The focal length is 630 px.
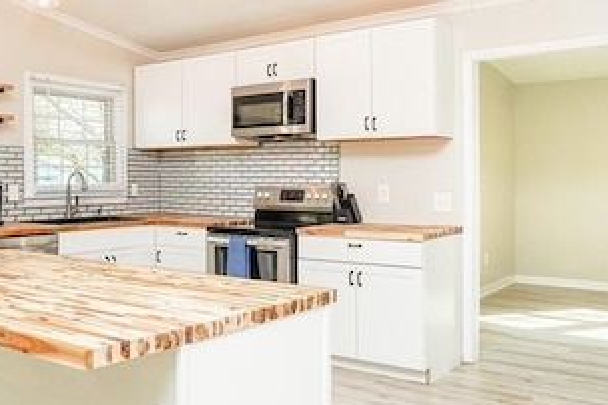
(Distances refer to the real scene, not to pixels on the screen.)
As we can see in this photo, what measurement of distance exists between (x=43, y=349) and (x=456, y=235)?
3.32 meters

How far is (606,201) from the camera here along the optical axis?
691 cm

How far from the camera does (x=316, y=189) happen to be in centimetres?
451

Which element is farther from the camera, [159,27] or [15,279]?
[159,27]

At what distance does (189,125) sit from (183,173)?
0.71 meters

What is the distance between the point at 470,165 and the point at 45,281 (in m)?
2.97

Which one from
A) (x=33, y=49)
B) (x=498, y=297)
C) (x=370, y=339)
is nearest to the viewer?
(x=370, y=339)

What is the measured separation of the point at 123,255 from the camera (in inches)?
186

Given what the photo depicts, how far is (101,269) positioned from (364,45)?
8.53 feet

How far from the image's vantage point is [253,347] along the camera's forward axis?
161cm

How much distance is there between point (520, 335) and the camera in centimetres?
496

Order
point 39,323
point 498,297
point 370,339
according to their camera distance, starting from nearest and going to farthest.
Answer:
point 39,323 → point 370,339 → point 498,297

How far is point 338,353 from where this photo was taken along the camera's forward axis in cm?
405

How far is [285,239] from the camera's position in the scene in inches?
164

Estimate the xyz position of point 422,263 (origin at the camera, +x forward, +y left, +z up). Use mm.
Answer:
(3722, -685, -351)

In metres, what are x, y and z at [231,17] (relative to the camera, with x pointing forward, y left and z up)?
(4.74, 0.56, 1.43)

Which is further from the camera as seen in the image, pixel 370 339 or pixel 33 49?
pixel 33 49

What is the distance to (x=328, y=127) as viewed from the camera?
14.3ft

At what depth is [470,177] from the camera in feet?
13.7

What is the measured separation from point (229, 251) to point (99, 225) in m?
1.00

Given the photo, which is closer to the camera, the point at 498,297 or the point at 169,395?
the point at 169,395

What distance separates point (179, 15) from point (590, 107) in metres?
4.64

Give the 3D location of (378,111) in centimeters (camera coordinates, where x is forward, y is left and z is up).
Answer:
(414, -48, 61)
